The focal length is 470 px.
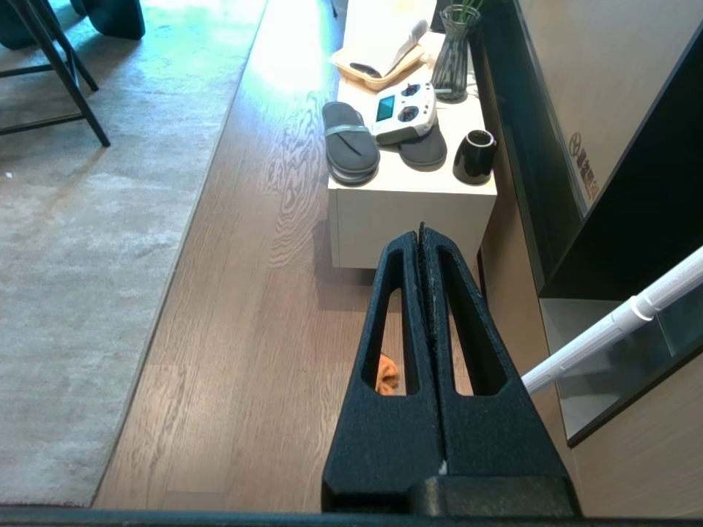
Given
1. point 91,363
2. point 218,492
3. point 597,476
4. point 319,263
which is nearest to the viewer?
point 597,476

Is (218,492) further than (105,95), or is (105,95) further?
(105,95)

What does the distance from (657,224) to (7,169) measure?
1924 mm

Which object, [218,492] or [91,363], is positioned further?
[91,363]

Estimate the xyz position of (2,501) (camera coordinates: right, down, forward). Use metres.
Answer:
(-0.758, 0.520, 1.066)

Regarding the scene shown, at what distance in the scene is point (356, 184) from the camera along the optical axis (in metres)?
1.054

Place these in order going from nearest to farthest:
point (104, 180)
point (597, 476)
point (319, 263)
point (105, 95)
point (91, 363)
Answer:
point (597, 476) → point (91, 363) → point (319, 263) → point (104, 180) → point (105, 95)

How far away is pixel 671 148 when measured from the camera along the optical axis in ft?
2.101

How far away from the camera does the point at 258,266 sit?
141.9cm

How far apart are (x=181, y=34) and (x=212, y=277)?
1404 mm

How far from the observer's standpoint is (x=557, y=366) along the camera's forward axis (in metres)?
0.733

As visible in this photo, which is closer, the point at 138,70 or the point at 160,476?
the point at 160,476

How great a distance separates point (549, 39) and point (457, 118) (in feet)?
0.949

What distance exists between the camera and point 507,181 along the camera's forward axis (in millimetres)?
1106

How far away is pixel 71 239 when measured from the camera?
1.475 m

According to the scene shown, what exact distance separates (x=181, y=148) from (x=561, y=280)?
1390mm

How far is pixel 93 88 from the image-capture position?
6.317 ft

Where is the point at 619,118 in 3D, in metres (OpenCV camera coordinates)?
(0.402, -0.219, 0.675)

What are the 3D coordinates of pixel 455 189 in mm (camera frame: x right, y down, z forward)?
(236, -170, 1047)

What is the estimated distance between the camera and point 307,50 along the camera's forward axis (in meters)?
2.130

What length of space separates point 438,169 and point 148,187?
102.3cm

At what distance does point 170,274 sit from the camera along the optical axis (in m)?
1.400

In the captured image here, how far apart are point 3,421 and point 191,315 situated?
1.562ft
